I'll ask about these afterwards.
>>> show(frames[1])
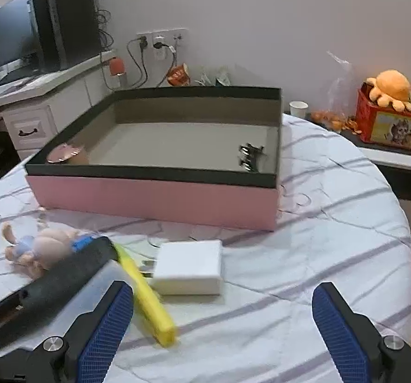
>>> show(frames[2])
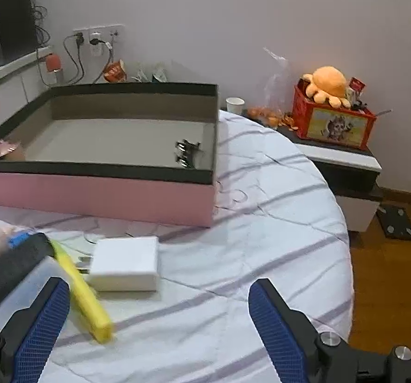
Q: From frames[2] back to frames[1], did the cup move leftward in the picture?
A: No
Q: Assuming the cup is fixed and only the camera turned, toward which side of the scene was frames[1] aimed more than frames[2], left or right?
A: Left
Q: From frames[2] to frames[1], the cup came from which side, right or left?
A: Left
